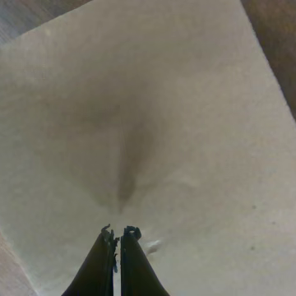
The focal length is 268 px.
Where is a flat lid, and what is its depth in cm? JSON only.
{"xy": [128, 141], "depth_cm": 11.3}
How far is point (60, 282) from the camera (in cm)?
11.3
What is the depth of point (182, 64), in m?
0.113
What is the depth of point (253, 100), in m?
0.116
